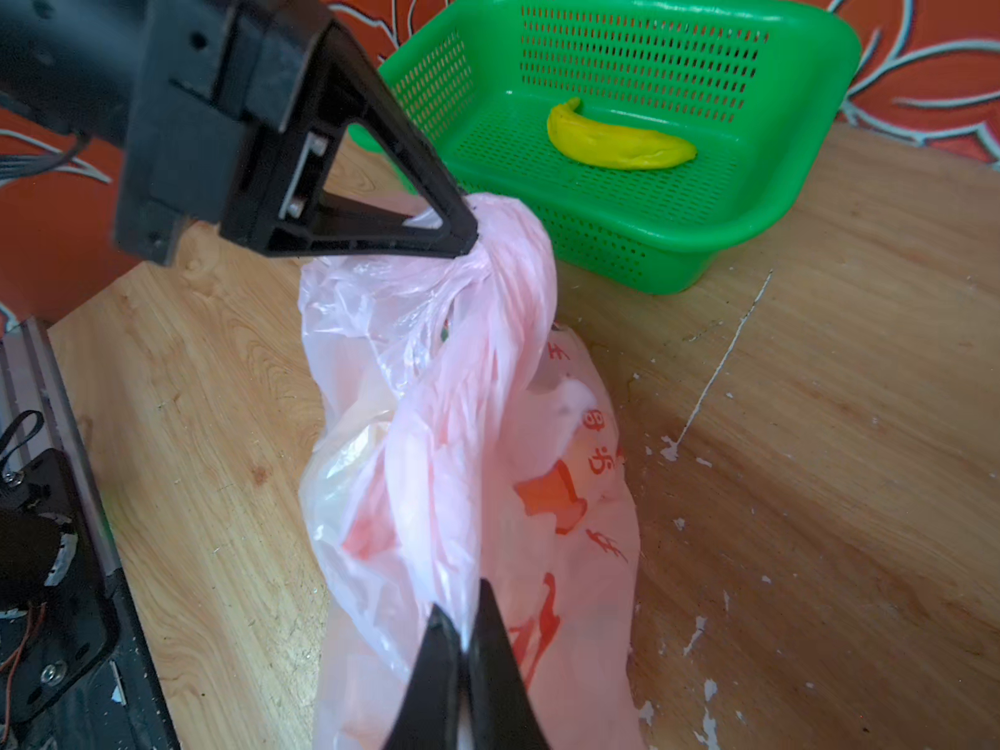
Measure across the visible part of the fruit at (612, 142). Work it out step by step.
True size ≈ 13.2 cm
Edges: (548, 118), (673, 166)
Size in pixels = √((673 - 548)² + (166 - 118)²) = 134 px
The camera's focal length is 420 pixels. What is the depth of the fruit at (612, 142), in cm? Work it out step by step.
Depth = focal length · true size / size in pixels = 420 · 13.2 / 134 = 41.4 cm
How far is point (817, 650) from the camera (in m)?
0.225
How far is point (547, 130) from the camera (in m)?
0.469
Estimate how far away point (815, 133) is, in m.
0.269
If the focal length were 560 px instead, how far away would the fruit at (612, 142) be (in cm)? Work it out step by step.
Depth = focal length · true size / size in pixels = 560 · 13.2 / 134 = 55.2 cm
